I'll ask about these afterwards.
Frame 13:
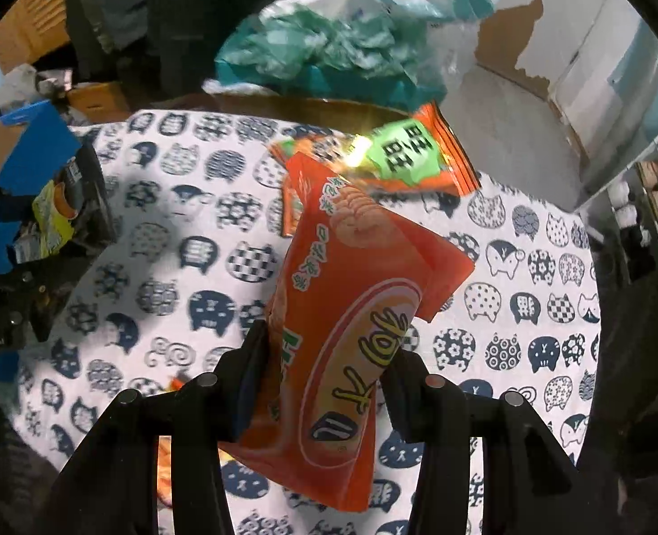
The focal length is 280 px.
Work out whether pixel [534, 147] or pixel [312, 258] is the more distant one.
pixel [534, 147]
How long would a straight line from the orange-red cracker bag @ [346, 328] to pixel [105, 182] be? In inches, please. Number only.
11.4
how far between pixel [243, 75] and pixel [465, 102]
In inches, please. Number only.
38.5
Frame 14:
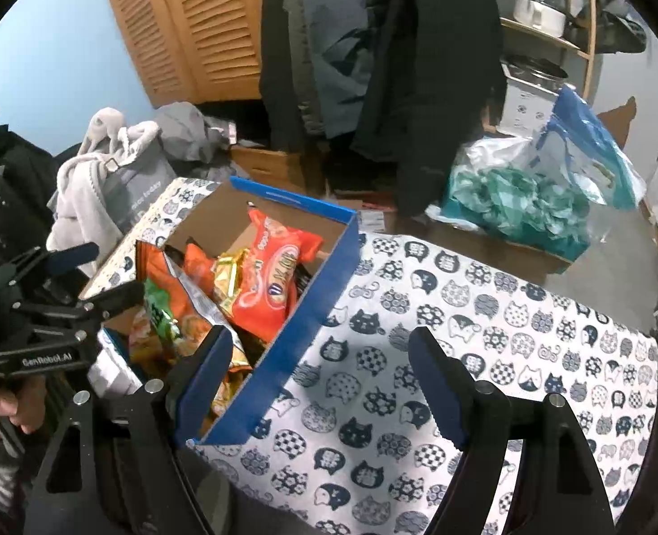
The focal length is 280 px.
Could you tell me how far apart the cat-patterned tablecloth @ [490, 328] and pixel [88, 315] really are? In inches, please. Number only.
17.0
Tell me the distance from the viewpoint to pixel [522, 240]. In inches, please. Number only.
17.8
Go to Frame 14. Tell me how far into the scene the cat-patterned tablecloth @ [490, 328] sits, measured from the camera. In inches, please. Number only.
13.2
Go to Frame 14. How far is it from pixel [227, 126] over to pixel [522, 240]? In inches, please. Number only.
40.4
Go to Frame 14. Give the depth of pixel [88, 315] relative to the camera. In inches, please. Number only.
4.4
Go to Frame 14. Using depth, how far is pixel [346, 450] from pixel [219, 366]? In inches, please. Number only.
9.9
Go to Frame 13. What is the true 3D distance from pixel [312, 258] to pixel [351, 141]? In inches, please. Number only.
5.0
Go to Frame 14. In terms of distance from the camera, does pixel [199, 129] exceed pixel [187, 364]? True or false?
true
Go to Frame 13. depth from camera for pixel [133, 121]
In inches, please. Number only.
9.1
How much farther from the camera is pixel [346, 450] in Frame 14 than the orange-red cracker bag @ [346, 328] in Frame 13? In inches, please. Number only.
7.3
